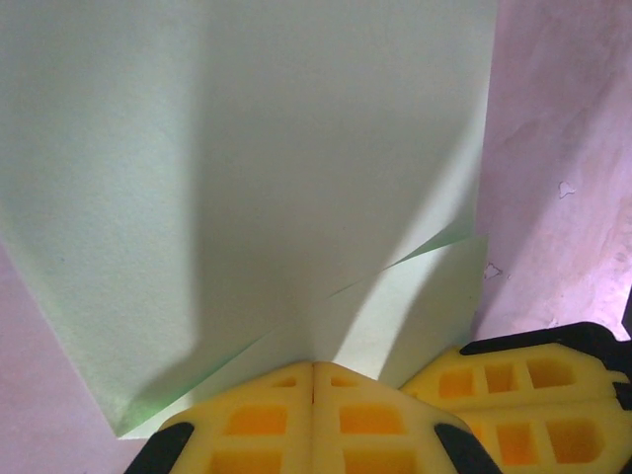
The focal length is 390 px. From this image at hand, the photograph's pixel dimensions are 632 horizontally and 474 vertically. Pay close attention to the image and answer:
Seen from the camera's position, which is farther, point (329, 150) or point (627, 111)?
point (627, 111)

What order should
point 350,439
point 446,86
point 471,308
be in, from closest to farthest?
point 350,439
point 446,86
point 471,308

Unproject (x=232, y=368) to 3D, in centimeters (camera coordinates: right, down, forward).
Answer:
(-1.6, 2.6, 8.0)

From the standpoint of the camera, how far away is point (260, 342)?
0.270ft

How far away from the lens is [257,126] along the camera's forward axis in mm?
68

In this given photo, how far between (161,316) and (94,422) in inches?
0.83

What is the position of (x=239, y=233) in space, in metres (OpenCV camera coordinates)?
(-0.013, -0.001, 0.072)

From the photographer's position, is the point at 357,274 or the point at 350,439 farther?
the point at 357,274

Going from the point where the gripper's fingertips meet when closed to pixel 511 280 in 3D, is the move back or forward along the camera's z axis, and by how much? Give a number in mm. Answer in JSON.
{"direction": "forward", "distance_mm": 53}

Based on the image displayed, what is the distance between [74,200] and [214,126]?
24mm

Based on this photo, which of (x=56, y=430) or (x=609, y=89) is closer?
(x=56, y=430)

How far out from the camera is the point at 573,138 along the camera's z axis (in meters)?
0.146

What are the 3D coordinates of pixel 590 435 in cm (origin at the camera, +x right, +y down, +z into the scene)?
(6.1, 4.3, 8.4)

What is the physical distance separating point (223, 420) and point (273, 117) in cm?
5.3

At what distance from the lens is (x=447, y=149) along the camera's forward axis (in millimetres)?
101

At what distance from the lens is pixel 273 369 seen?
8.7cm

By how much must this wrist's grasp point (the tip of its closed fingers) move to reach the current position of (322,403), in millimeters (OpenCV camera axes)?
(2, -4, -23)

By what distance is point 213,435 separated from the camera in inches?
2.39

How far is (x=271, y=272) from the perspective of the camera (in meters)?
0.079

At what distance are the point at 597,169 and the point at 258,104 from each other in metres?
0.170

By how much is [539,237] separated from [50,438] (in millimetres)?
163

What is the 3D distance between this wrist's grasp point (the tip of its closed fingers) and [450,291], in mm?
53

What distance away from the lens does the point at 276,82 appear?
68 millimetres

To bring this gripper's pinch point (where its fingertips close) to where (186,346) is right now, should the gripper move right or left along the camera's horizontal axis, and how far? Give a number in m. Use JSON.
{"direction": "left", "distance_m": 0.024}

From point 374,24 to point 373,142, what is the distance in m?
0.023

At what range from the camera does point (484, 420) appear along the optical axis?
95 millimetres

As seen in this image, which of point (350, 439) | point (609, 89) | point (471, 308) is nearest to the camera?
point (350, 439)
